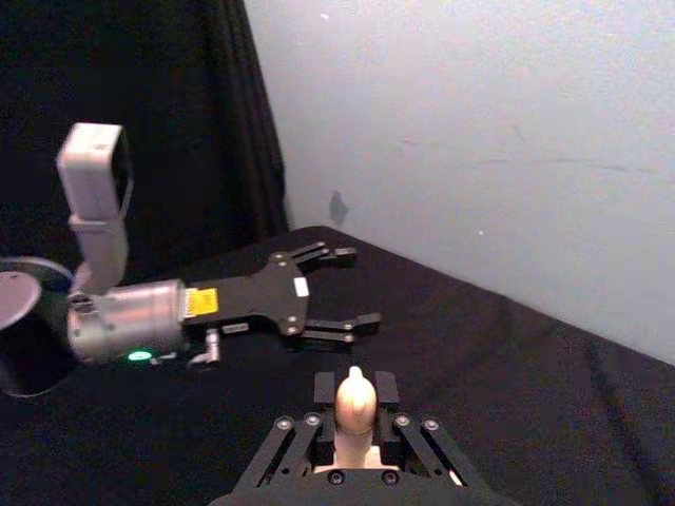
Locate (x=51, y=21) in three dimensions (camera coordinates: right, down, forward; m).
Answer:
(-0.485, -0.396, 0.703)

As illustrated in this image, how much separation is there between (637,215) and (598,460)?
212 mm

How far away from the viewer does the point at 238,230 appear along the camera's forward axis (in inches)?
39.52

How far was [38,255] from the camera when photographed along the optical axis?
789mm

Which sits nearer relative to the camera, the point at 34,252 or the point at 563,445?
the point at 563,445

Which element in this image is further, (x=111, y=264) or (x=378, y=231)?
(x=378, y=231)

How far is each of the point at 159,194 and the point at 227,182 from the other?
15.0cm

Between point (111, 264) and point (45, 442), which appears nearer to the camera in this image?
point (111, 264)

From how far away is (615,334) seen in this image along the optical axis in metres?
0.422

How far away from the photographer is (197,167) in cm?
90.7

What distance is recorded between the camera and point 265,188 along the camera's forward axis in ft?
3.093

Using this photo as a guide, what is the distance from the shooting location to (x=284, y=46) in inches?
30.04

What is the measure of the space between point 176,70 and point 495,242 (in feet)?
2.314

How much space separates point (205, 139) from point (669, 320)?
0.846 metres

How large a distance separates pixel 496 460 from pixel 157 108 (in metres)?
0.838

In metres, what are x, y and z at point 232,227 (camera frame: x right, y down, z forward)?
(-0.245, -0.063, 0.992)

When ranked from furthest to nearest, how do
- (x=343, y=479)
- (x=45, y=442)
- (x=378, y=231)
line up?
(x=378, y=231)
(x=45, y=442)
(x=343, y=479)

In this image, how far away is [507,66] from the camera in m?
0.423

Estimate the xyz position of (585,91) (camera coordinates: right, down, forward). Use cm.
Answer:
(22.5, -14.6, 36.9)

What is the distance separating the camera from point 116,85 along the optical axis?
781 mm

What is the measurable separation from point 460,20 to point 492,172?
17.0cm

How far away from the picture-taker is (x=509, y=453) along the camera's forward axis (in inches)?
12.43

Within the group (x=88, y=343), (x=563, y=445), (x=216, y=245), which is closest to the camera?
(x=88, y=343)
